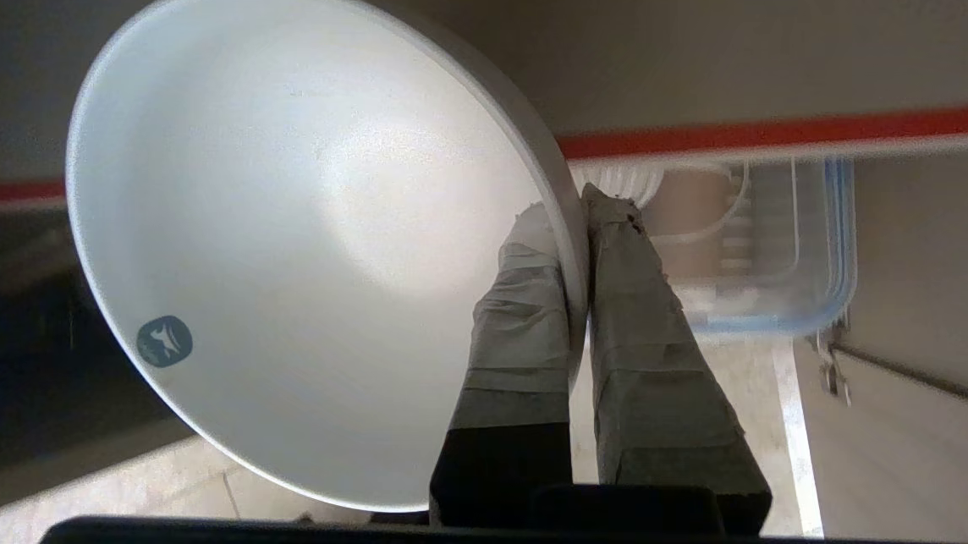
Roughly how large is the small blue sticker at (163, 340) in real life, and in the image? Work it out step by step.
Physical span ≈ 1.2 cm
Edge pixels: (155, 319), (173, 363)
Apparent span = √((173 - 155)² + (363 - 319)²) = 48 px
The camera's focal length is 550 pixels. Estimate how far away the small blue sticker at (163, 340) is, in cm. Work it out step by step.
Depth = focal length × physical span / apparent span = 550 × 1.2 / 48 = 13.8 cm
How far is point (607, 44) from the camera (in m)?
0.19
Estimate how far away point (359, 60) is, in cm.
13.4
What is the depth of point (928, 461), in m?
0.30
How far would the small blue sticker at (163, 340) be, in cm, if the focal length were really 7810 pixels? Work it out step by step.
Depth = focal length × physical span / apparent span = 7810 × 1.2 / 48 = 195.2 cm
